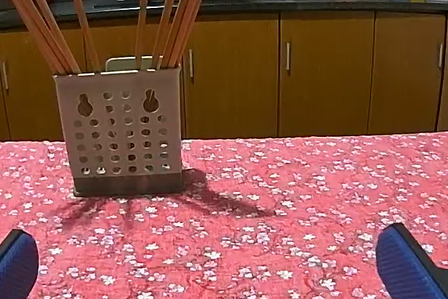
If you covered the left half of this photo with your hand, would most of the perforated beige utensil holder at (118, 117) still be visible?
Answer: no
To get the perforated beige utensil holder at (118, 117) more centred, should the arm rotate the camera a bit right?
Answer: no
